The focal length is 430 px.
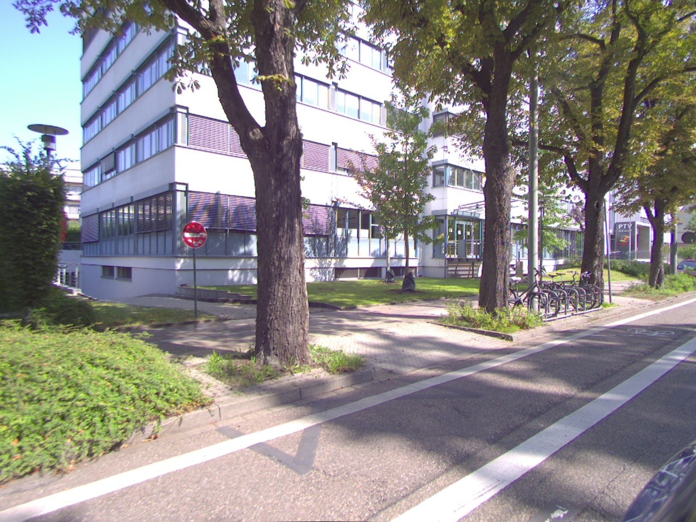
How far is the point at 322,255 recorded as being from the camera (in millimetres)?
22085

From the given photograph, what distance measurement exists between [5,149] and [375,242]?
18.9 metres

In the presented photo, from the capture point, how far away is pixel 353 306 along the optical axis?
12.4 meters

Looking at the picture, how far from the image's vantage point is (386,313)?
11.4 meters

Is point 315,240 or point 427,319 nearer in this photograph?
point 427,319

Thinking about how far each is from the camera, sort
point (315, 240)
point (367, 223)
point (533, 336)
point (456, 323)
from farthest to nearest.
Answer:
point (367, 223) → point (315, 240) → point (456, 323) → point (533, 336)

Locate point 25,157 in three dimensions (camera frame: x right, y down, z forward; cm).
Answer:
(-599, -185, 772)

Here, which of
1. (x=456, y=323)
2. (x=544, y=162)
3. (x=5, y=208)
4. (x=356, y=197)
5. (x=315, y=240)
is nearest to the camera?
(x=5, y=208)

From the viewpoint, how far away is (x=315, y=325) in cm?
932

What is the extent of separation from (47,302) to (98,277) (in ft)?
65.0

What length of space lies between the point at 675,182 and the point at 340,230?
15.2 m

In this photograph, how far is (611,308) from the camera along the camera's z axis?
41.7 ft

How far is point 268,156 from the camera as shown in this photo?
5582 millimetres

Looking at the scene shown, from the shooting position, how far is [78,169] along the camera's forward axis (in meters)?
29.4

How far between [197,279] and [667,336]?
15241 millimetres

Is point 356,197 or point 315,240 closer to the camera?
point 315,240

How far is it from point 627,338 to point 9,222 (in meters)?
11.5

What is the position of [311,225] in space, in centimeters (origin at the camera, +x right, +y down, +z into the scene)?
(-203, -191, 2382)

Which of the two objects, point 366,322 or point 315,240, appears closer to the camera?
point 366,322

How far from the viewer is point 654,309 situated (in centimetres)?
1291

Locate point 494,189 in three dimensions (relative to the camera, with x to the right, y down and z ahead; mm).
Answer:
(3276, -1541, 9856)

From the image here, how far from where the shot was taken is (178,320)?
9094 millimetres

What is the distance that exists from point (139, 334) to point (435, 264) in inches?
857
